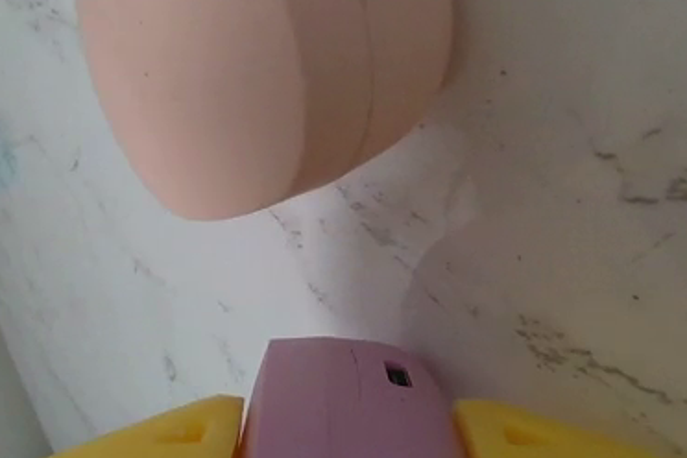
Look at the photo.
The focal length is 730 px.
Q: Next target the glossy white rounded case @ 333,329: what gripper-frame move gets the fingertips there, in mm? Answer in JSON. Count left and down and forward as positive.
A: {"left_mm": null, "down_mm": null, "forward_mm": null}
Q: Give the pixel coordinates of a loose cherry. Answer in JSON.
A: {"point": null}
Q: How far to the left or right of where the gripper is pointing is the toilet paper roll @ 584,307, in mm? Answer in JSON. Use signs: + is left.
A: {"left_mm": null}
